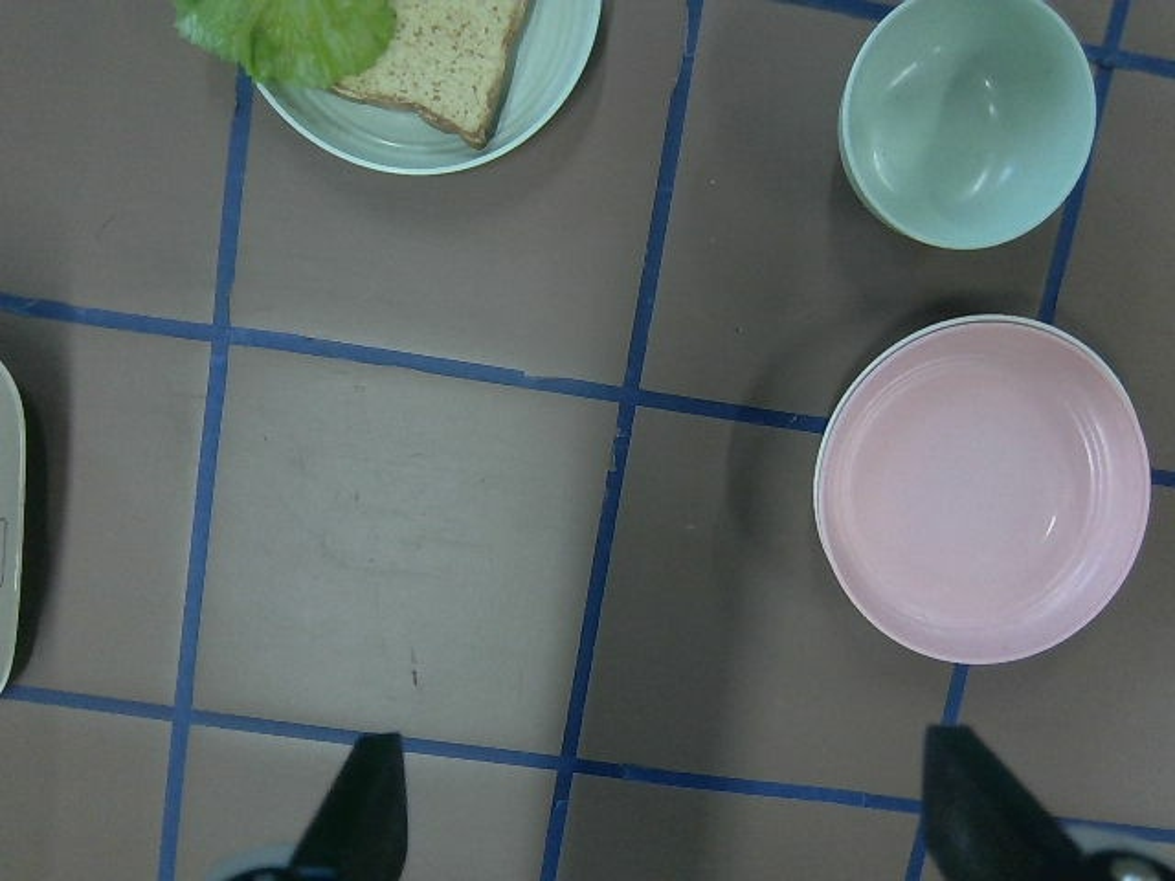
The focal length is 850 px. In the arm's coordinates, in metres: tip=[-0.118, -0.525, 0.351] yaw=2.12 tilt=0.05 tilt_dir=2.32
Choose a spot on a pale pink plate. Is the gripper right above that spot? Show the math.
Pale pink plate: pixel (986, 487)
Going straight down, the gripper lands at: (586, 477)
Error right in the picture ≈ 0.247 m
Error up in the picture ≈ -0.012 m
Picture right, in the arm's axes = (cos(yaw), sin(yaw)) = (cos(2.12), sin(2.12)) = (-0.522, 0.853)
Picture up, in the arm's axes = (-sin(yaw), cos(yaw)) = (-0.853, -0.522)
Move = error right · picture right + error up · picture up = 0.247 · (-0.522, 0.853) + (-0.012) · (-0.853, -0.522) = (-0.119, 0.217) m
Target = tip + move = (-0.118, -0.525) + (-0.119, 0.217) = (-0.237, -0.308) m
Length of the move = √((-0.119)² + 0.217²) = 0.247 m
Lined up (within 0.02 m)? 0.247 ≥ 0.02, so no
